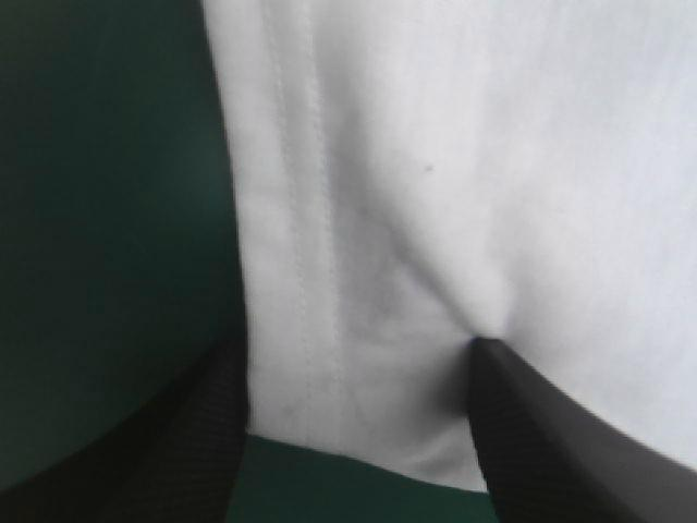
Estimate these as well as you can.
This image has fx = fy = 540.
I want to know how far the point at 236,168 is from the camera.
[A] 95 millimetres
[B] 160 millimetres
A

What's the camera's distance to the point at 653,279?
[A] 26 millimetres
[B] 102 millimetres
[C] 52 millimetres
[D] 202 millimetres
B

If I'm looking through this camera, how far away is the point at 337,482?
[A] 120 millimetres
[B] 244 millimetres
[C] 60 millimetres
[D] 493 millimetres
A

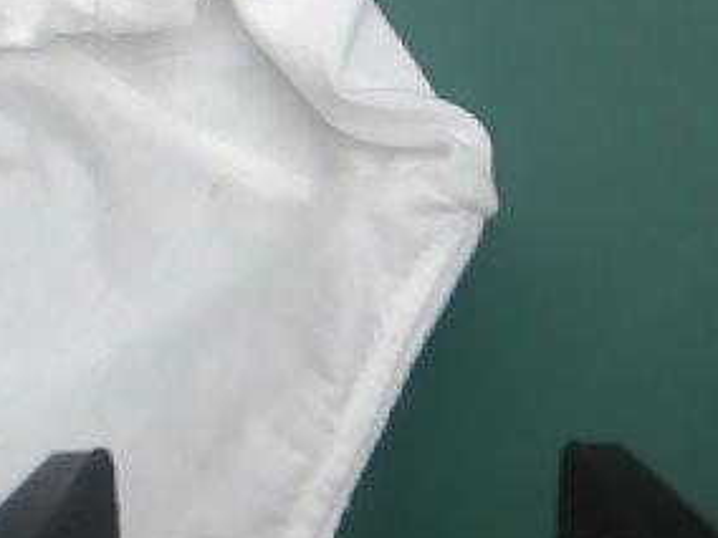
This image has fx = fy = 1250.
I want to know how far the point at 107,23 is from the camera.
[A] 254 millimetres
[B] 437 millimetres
A

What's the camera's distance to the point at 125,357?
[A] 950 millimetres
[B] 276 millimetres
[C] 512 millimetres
B

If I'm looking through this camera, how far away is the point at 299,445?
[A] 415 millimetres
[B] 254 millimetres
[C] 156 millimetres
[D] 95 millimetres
B

